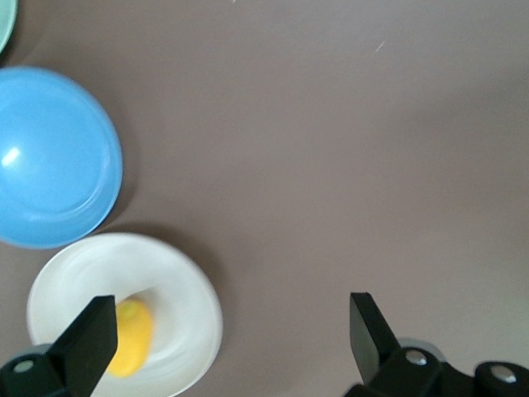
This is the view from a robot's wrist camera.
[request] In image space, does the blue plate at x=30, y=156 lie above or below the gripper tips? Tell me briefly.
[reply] In the image, the blue plate at x=30, y=156 is above the gripper tips.
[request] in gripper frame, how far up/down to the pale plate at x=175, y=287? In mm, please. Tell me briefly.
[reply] Move 132 mm down.
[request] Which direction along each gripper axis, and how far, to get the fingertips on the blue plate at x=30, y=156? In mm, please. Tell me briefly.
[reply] 240 mm left, 28 mm up and 279 mm forward.
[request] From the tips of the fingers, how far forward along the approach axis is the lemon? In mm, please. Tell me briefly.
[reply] 258 mm ahead.
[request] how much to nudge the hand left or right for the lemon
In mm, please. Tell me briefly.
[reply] Looks like 128 mm left.
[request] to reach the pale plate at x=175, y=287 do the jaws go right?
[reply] No
